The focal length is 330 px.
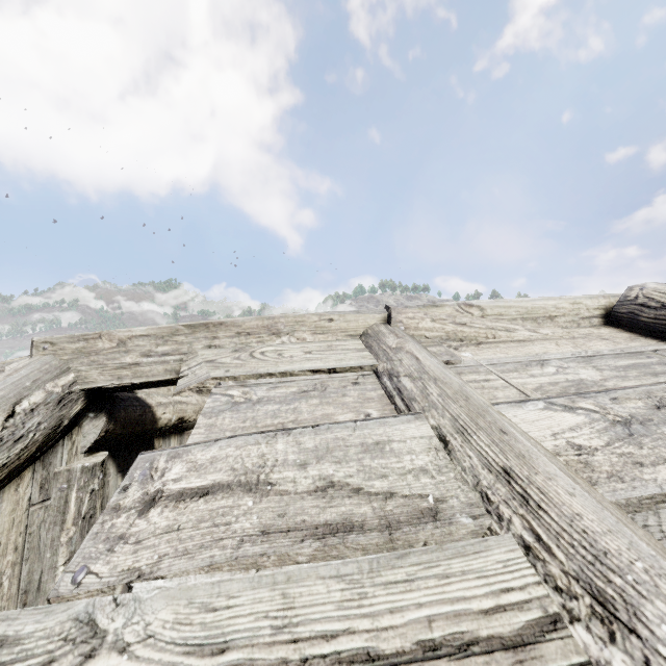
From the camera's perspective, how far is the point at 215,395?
1798 mm

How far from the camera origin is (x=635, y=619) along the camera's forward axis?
0.63 metres

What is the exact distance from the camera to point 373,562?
82 centimetres

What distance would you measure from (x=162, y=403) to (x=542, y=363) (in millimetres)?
3579

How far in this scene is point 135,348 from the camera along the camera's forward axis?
2.42 meters

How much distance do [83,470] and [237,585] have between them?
2088 millimetres

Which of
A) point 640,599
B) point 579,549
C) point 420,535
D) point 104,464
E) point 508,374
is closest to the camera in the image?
point 640,599

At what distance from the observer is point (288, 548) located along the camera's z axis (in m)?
0.89

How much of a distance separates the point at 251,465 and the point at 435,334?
169cm

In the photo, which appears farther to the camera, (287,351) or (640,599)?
(287,351)

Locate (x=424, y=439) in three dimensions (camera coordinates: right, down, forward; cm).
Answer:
(35, 40, 126)

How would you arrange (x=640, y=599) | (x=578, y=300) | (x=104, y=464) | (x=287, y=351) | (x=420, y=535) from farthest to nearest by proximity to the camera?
(x=578, y=300) > (x=104, y=464) > (x=287, y=351) > (x=420, y=535) > (x=640, y=599)

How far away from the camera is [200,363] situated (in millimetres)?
2189

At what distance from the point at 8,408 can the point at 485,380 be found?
265 centimetres

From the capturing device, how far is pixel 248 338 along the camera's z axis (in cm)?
249

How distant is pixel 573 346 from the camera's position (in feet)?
7.45

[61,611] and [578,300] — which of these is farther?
[578,300]

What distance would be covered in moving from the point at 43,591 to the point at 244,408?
5.93 ft

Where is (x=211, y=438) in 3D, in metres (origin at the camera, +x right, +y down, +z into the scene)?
(-0.52, 0.45, 1.42)

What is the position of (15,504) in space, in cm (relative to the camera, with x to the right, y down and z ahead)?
(-178, 96, 187)

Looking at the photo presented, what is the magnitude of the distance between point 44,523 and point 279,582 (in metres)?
2.18

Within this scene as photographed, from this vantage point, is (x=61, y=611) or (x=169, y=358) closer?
(x=61, y=611)

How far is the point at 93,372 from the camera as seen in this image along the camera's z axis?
2377mm
